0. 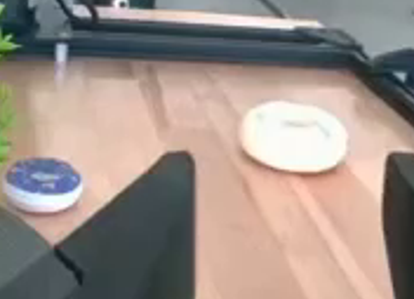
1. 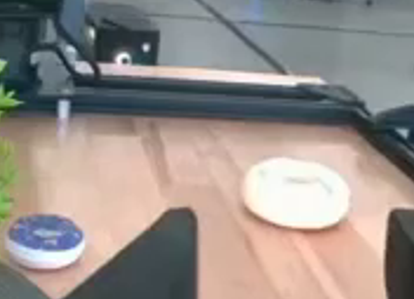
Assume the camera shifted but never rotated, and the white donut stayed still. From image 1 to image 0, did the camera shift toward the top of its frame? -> no
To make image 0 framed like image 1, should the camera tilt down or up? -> up
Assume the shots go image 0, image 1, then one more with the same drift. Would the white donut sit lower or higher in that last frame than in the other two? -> lower
